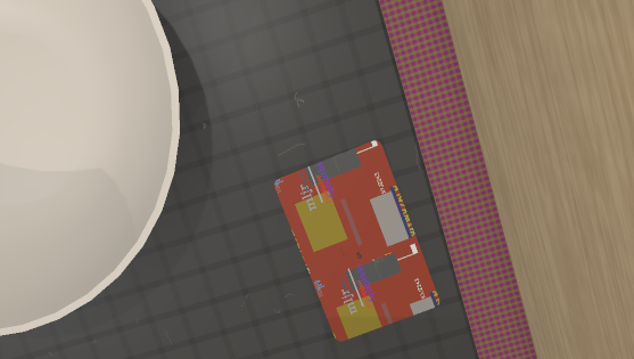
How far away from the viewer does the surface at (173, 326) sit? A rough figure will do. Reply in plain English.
Looks like 231 mm.
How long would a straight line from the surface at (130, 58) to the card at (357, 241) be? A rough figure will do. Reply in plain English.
Straight line: 132 mm.
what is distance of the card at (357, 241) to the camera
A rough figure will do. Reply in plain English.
The depth is 232 mm.
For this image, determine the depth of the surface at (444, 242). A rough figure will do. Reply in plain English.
The depth is 236 mm.
